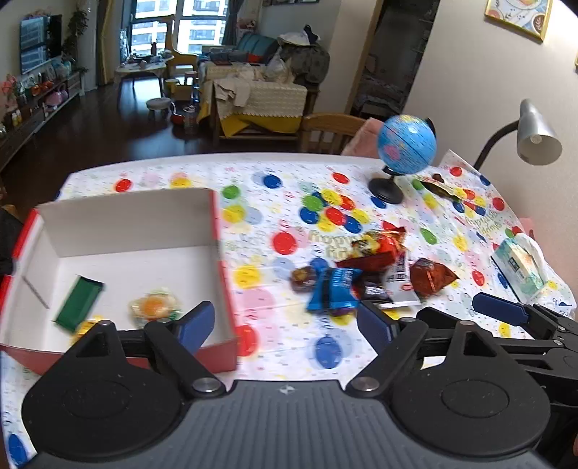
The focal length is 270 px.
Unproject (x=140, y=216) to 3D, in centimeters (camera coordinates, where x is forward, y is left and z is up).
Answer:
(33.6, 20.1, 3.4)

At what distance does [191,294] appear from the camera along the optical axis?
0.346 meters

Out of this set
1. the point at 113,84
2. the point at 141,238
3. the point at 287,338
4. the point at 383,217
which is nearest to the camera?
the point at 287,338

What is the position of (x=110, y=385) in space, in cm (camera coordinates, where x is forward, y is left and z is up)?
(5.1, 4.5, -3.7)

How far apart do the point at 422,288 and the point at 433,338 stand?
351 millimetres

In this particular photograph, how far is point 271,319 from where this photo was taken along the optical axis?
0.345 metres

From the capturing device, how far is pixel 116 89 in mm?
3008

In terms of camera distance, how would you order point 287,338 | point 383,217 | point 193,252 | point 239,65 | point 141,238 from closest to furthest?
point 287,338 < point 141,238 < point 193,252 < point 383,217 < point 239,65

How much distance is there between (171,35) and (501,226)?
187.60 inches

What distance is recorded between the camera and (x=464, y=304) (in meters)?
0.421

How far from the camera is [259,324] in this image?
33.7 centimetres

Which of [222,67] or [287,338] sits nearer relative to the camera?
[287,338]

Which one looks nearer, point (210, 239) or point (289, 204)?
point (210, 239)

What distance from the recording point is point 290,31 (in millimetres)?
2254

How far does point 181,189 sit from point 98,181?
0.308 m

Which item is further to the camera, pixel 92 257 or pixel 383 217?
pixel 383 217

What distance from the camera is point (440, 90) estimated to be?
93.3 centimetres

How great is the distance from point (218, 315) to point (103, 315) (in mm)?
161

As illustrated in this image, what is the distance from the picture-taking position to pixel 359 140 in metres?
0.972

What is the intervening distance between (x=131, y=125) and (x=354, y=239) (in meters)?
2.678

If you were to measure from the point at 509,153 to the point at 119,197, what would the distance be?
1135 mm

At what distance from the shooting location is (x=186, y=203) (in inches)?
13.56

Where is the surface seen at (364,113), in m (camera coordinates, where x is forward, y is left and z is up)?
(3.165, -1.024, 1.667)
